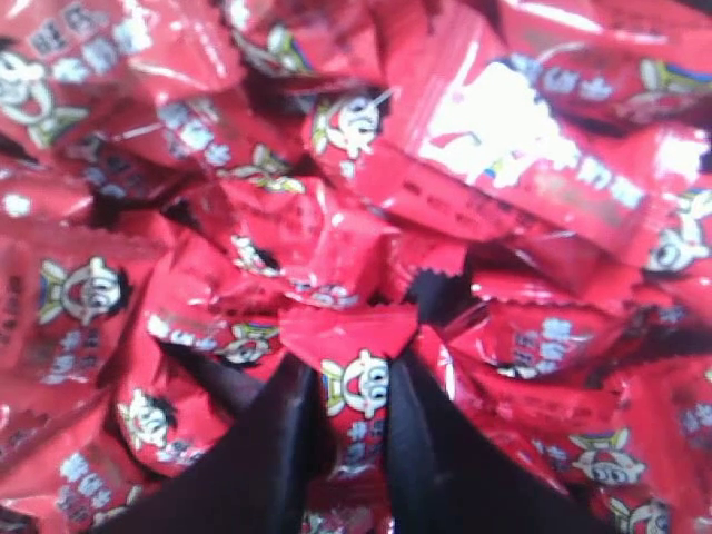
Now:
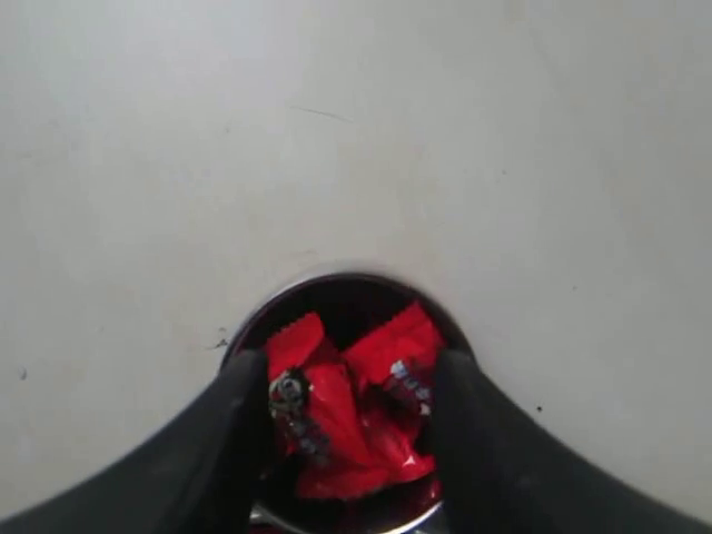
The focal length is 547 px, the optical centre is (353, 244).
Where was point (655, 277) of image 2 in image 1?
out of view
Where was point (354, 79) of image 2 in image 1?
out of view
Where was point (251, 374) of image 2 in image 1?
on the gripper
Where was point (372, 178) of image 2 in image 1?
out of view
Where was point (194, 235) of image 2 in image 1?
out of view
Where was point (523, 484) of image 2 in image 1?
on the gripper
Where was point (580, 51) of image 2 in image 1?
out of view
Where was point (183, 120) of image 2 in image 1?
out of view
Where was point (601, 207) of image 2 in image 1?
out of view
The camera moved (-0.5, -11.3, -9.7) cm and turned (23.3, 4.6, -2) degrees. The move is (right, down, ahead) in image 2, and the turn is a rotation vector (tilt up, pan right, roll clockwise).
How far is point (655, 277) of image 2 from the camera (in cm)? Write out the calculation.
Match in image 1: out of view, so can't triangulate
Depth ≈ 21.3 cm
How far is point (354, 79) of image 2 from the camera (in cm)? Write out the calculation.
Match in image 1: out of view, so can't triangulate
Depth ≈ 22.2 cm
